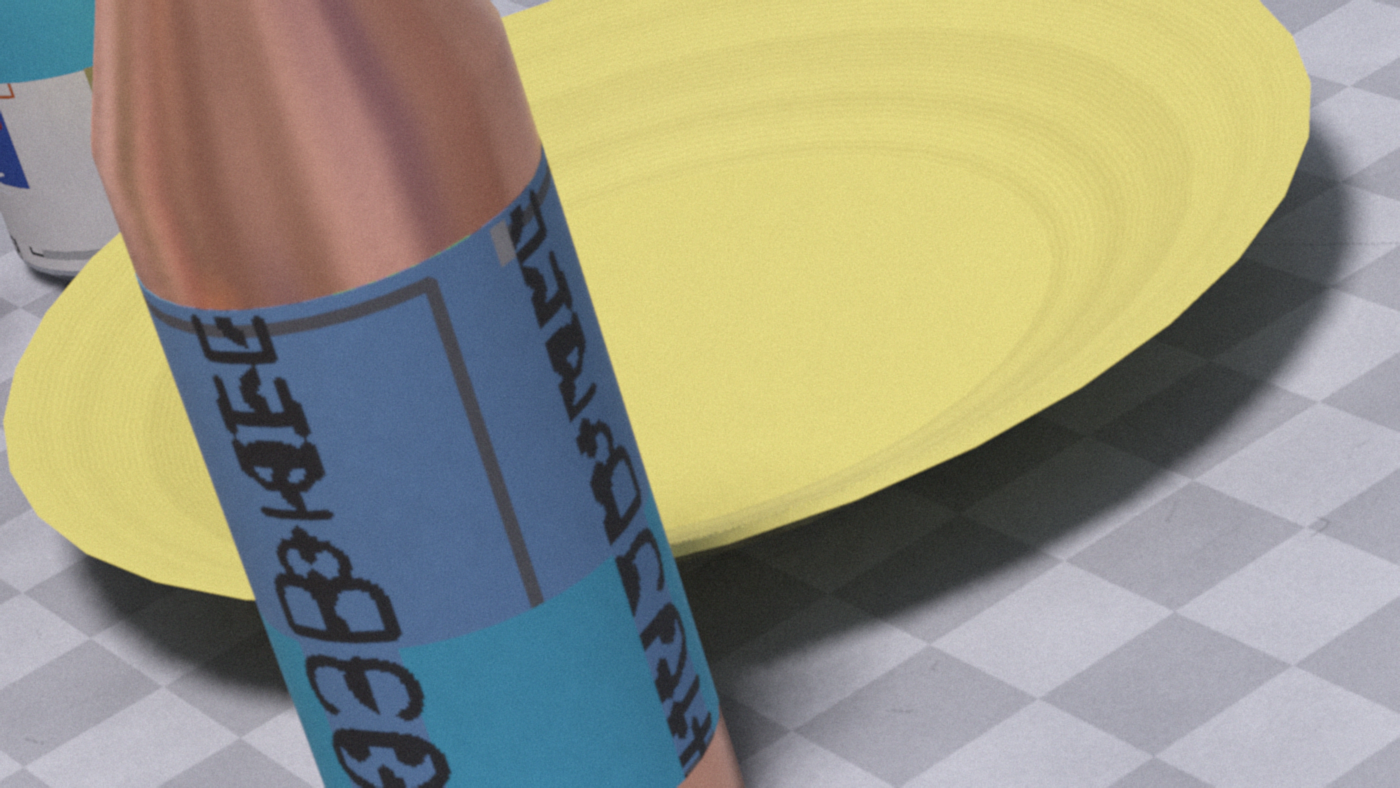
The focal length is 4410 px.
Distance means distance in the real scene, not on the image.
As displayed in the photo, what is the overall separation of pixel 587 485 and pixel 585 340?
0.017m

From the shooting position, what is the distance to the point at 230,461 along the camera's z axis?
1.678 ft

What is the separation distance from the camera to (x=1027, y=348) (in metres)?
0.628

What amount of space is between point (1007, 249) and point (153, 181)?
20.0cm

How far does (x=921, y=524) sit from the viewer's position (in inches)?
23.80

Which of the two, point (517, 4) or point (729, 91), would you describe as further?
point (517, 4)

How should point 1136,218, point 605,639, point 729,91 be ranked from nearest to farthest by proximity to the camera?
1. point 605,639
2. point 1136,218
3. point 729,91

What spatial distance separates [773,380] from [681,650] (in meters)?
0.115

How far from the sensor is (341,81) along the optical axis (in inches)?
19.11

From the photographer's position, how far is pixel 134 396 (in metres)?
0.670

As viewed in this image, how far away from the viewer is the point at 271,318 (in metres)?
0.495

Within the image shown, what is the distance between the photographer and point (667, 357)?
660mm

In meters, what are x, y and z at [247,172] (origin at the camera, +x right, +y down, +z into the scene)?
(-0.050, -0.024, 0.486)

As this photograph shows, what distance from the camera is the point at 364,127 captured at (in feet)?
1.595

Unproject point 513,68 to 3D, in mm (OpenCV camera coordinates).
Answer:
(-21, -37, 506)

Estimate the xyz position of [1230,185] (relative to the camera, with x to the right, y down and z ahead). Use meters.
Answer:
(0.075, -0.030, 0.627)

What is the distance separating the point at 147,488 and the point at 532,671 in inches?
5.49

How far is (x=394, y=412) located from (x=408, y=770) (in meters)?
0.049

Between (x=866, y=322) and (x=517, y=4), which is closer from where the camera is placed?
(x=866, y=322)

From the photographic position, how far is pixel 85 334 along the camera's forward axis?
0.682m

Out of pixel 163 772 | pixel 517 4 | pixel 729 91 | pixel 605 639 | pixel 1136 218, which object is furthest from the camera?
pixel 517 4

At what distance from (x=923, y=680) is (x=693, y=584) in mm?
49
